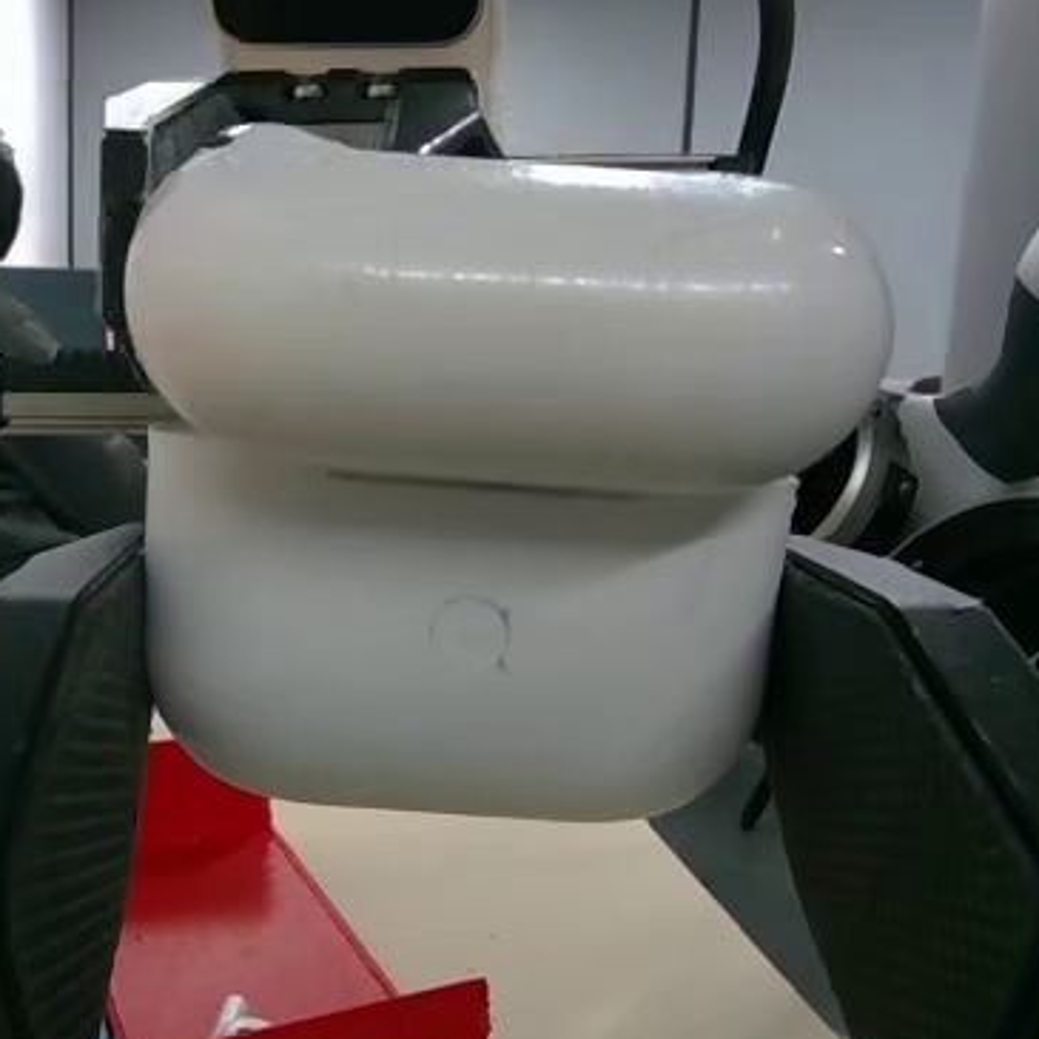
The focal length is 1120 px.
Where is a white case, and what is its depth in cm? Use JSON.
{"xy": [488, 519], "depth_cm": 8.3}
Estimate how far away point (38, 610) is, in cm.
7.8
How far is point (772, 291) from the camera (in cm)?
7.1
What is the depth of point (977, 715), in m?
0.066
